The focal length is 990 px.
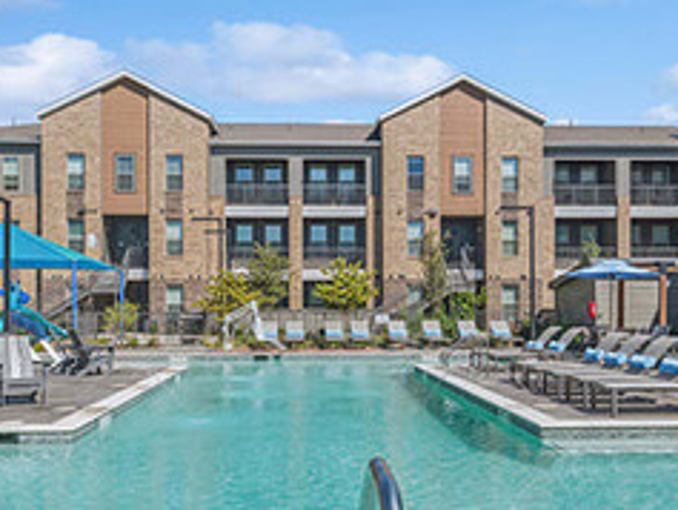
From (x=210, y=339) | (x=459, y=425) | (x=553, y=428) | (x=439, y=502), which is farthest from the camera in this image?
(x=210, y=339)

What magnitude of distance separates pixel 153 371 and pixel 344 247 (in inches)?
887

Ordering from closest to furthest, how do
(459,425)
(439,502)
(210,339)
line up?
(439,502) < (459,425) < (210,339)

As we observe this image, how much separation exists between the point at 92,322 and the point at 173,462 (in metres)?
29.4

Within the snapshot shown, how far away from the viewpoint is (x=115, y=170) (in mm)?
43306

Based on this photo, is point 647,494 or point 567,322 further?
point 567,322

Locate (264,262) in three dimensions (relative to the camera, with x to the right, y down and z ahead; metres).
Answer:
(-2.93, 0.34, 38.55)

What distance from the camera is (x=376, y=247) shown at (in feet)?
143

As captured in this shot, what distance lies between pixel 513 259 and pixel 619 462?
111 feet

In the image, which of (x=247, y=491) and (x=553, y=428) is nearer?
(x=247, y=491)

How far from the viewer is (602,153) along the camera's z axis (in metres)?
44.5

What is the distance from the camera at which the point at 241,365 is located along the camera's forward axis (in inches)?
1082

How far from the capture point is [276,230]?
4452cm

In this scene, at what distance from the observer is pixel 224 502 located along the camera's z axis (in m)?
8.52

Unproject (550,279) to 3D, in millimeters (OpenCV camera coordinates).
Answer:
(9249, 1136, 43454)

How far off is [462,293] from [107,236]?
52.5ft

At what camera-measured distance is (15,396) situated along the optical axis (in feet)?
49.6

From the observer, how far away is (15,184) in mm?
43986

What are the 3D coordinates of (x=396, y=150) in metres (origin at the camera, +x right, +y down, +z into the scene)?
(2.45, -4.45, 43.33)

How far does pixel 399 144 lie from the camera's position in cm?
4338

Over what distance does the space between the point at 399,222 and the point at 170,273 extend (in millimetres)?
10194

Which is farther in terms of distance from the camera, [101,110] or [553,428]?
[101,110]

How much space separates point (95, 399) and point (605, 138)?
114 feet
